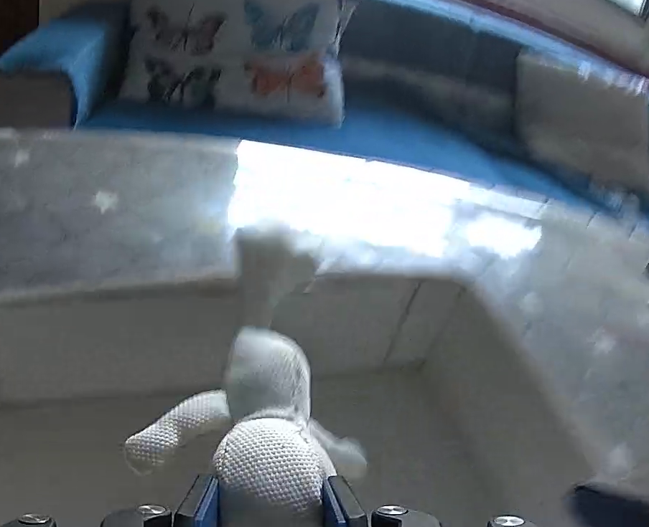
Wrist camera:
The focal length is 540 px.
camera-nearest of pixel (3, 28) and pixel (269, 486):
Pixel (269, 486).
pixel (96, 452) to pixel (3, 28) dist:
206.3cm.
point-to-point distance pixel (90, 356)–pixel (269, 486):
13.5cm.
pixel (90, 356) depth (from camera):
22.2cm.
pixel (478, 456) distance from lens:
26.8cm.
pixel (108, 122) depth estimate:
118.9cm.
